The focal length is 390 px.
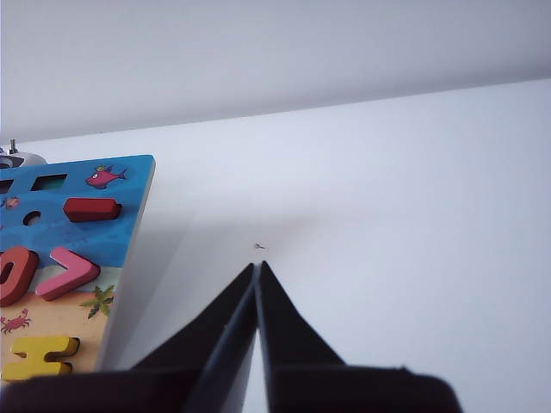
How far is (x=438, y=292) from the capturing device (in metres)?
0.240

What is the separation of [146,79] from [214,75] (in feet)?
0.319

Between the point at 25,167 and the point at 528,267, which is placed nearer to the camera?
the point at 528,267

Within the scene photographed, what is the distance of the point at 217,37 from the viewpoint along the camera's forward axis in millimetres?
513

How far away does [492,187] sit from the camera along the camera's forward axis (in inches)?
12.80

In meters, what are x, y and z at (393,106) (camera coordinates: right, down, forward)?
(0.143, -0.126, 0.498)

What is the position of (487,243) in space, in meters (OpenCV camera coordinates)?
(0.143, 0.027, 0.271)

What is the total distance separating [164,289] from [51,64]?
44.1cm

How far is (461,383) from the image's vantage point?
0.191 metres

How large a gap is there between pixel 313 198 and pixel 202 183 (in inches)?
4.82

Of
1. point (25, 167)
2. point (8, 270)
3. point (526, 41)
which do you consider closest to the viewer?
point (8, 270)

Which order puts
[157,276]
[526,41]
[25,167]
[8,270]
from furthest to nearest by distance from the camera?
[526,41]
[25,167]
[157,276]
[8,270]

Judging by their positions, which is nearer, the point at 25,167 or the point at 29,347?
the point at 29,347

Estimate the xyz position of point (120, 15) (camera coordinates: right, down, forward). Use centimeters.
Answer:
(-20.3, -24.2, 50.1)

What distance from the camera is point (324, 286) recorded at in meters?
0.257

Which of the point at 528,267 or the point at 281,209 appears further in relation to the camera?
the point at 281,209

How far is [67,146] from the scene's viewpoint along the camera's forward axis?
22.08 inches

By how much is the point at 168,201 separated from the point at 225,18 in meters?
0.264

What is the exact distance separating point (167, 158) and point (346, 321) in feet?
1.044

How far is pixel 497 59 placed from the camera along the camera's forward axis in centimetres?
50.7

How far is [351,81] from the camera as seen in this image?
1.765ft

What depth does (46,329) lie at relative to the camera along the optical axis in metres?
0.224

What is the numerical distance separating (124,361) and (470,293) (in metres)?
0.208
